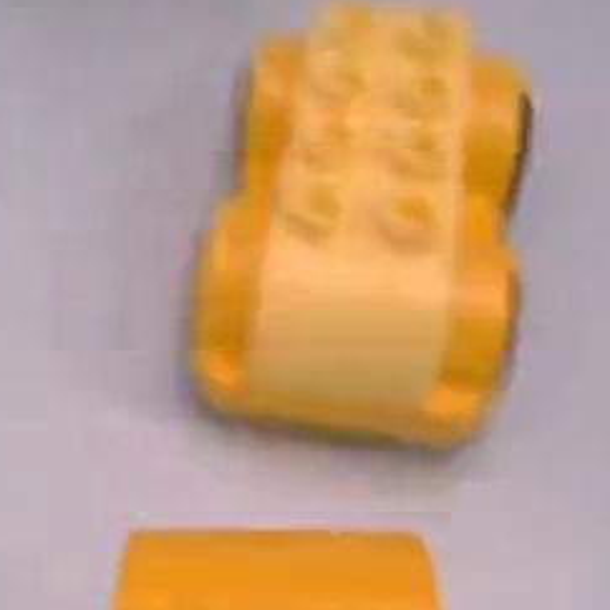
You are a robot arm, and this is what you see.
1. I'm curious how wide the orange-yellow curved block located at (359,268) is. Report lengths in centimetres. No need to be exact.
5
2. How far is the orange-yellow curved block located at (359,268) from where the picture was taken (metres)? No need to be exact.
0.17
